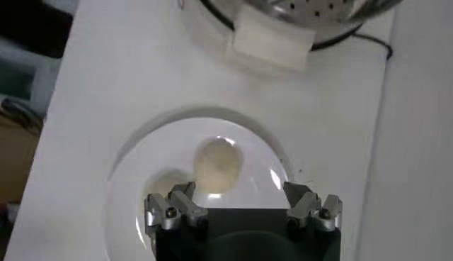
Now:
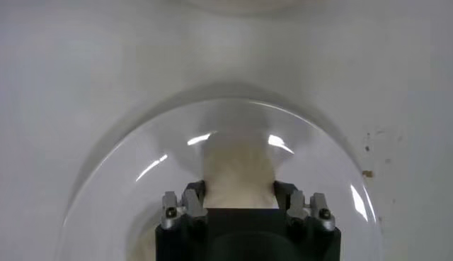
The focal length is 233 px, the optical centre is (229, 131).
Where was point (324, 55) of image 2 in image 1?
[290, 102]
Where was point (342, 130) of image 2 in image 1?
[291, 151]
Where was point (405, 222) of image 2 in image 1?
hidden
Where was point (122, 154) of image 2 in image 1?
[156, 135]
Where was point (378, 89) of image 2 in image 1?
[320, 130]
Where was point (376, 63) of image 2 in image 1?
[322, 114]
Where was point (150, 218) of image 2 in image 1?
[162, 177]
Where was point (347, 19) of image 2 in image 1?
[309, 83]
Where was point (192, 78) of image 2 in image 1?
[205, 99]
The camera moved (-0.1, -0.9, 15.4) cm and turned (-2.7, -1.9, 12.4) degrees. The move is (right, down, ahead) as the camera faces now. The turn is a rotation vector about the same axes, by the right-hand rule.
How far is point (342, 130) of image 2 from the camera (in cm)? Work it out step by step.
In image 1: (291, 151)
Lens distortion: small
With the camera's turn undone = (291, 151) rotated by (2.7, 1.9, -12.4) degrees = (301, 125)
Shift in x = 301 - 342 = -41 px
Pixels from centre = 301 - 229 = 72 px
Depth = (focal length * move right - pixels from centre * move ahead) / shift = (233 * (-0.1) - 72 * 15.4) / (-41) = (-23.3 - 1108.8) / (-41) = -1132.1 / (-41) = 27.6 cm
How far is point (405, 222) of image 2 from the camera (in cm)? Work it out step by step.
In image 1: hidden, so can't triangulate
Depth by eye ~ 28.2 cm
